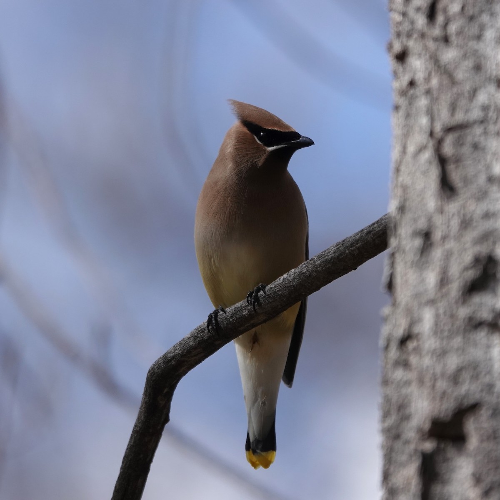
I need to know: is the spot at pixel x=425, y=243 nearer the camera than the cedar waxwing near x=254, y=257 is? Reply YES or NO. YES
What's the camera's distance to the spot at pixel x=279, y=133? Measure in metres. 0.449 metres.
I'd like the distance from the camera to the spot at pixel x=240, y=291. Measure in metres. 0.435 metres or so.
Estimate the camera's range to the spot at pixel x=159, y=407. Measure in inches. 14.1 inches, roughly.
